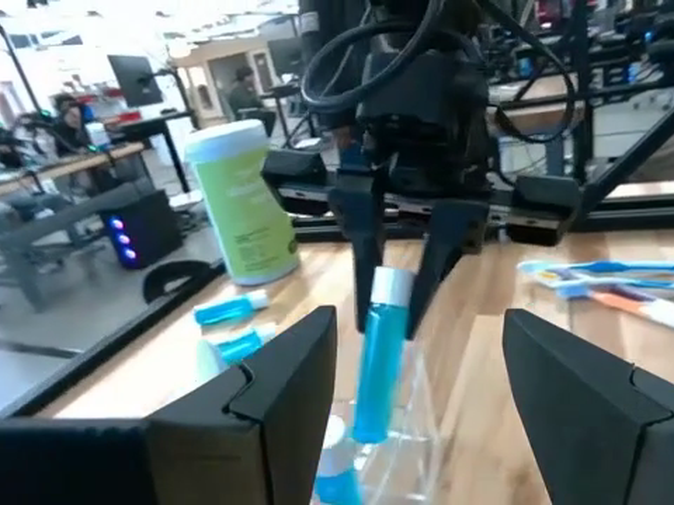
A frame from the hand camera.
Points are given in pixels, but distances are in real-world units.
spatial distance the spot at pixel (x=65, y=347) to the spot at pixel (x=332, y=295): 115.2 inches
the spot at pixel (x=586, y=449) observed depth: 2.7 inches
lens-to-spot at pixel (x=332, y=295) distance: 23.3 inches
